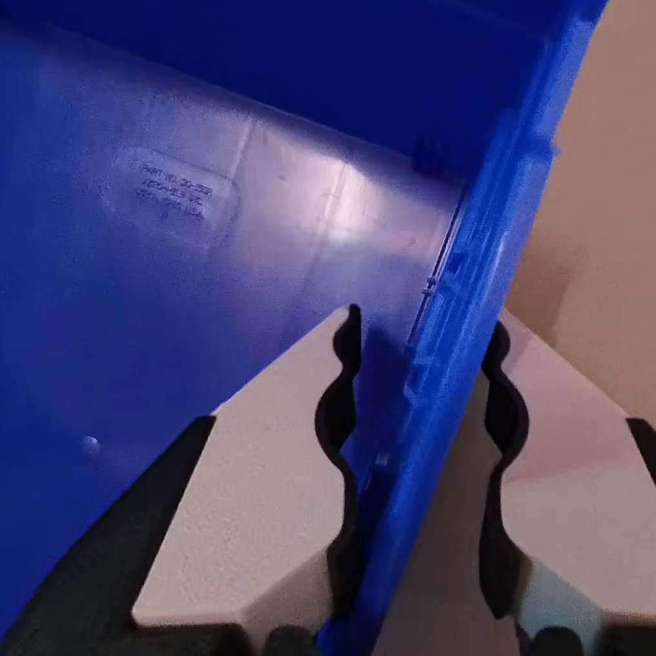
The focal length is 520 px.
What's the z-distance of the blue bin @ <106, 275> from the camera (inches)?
That's 7.8 inches.
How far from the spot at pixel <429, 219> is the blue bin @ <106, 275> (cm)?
My estimate is 11.3 centimetres.
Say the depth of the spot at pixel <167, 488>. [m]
The depth is 0.083 metres.
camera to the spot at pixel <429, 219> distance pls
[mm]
Somewhere near 176 millimetres.
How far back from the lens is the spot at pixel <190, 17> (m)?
It's 0.152 metres away.
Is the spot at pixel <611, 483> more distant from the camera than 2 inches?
yes
